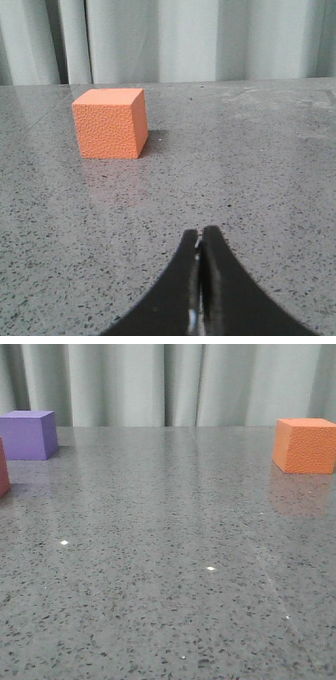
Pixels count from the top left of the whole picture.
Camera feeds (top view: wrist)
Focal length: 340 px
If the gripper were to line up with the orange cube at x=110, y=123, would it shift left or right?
Easy: left.
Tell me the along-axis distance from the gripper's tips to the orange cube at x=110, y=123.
Around 23.7 centimeters forward.
